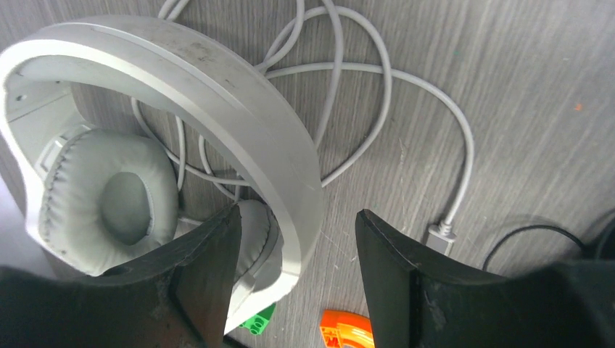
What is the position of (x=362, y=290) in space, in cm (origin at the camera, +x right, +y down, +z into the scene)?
(5.0, 9.6, 26.7)

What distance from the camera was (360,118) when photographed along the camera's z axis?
188 millimetres

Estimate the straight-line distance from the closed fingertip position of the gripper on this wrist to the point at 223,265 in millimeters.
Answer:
46

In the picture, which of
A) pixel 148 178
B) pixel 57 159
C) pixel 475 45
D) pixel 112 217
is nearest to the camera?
pixel 475 45

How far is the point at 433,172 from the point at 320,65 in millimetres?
94

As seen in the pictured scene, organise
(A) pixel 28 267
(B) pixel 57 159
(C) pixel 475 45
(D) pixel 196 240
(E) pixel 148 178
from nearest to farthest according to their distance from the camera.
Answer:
(D) pixel 196 240, (C) pixel 475 45, (B) pixel 57 159, (E) pixel 148 178, (A) pixel 28 267

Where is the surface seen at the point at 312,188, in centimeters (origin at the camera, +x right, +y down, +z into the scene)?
(0.4, 0.5, 13.9)

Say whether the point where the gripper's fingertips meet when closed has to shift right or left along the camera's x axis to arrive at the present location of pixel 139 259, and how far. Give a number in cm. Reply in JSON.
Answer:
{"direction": "left", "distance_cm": 4.3}

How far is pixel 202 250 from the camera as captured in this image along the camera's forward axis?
0.093 m

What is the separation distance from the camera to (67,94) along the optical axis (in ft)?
0.595

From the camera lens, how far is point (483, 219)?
20.0 cm

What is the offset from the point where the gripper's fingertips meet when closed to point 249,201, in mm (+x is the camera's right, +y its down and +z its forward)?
(-38, 0, 91)

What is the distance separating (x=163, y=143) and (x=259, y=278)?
0.137 meters

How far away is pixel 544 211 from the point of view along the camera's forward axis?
0.608 ft

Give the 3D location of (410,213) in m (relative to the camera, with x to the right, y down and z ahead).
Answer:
(0.073, 0.024, 0.213)

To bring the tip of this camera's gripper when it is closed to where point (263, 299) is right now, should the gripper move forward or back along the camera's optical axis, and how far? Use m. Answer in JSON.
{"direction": "forward", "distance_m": 0.026}

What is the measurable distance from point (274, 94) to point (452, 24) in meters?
0.095

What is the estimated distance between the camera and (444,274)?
0.232ft

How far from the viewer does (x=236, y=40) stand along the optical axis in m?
0.186

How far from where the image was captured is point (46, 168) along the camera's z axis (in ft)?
0.588

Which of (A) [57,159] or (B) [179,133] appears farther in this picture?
(B) [179,133]

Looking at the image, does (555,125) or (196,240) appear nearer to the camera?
(196,240)

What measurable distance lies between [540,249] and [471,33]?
0.471 feet

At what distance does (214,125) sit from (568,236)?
0.697 ft

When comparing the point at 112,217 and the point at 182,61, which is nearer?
the point at 182,61

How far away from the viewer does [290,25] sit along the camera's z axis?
0.553 ft

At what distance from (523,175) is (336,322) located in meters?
0.193
